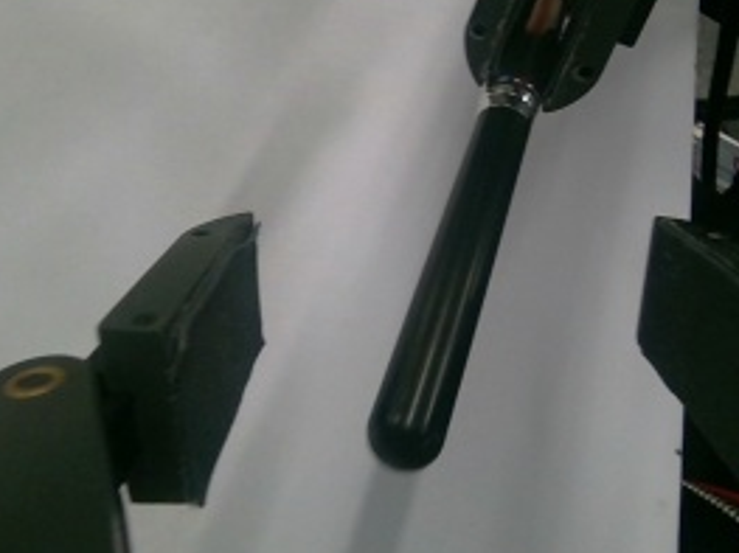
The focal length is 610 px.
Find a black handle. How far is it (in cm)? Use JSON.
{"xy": [422, 383], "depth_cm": 8.9}
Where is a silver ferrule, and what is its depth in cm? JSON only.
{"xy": [512, 94], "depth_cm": 13.0}
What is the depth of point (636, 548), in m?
0.19
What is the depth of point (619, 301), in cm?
22.4
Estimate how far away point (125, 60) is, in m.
0.20
